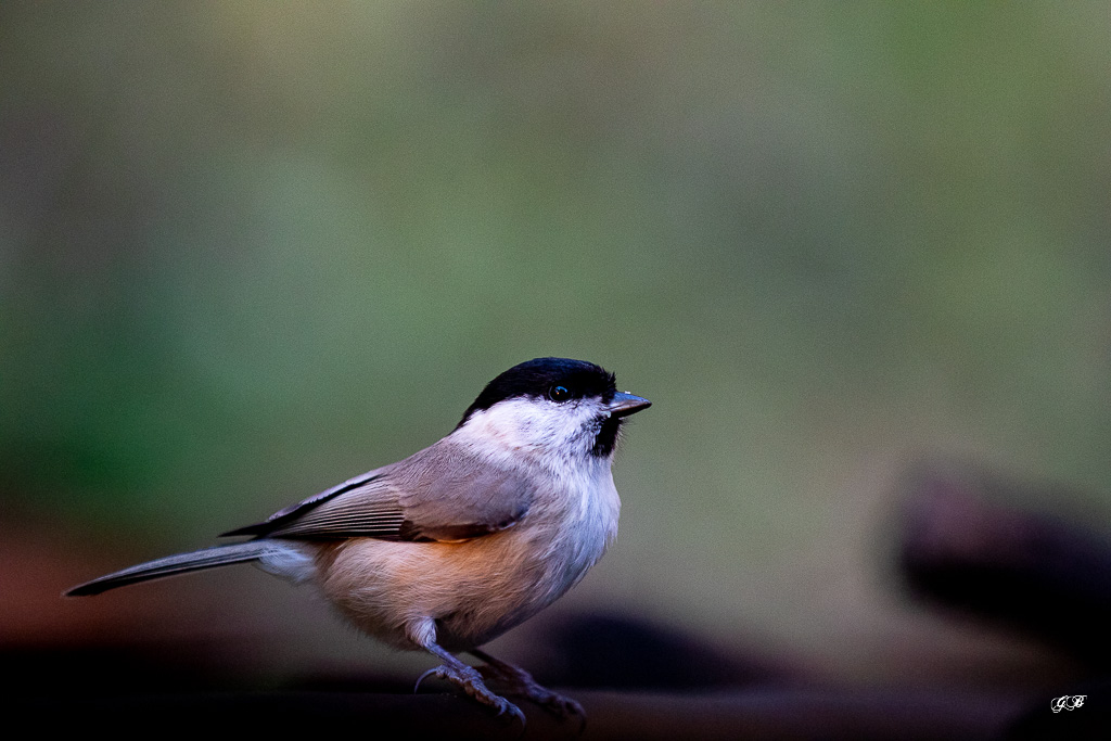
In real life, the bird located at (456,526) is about 0.12m long.
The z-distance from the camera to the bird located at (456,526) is 0.21m.
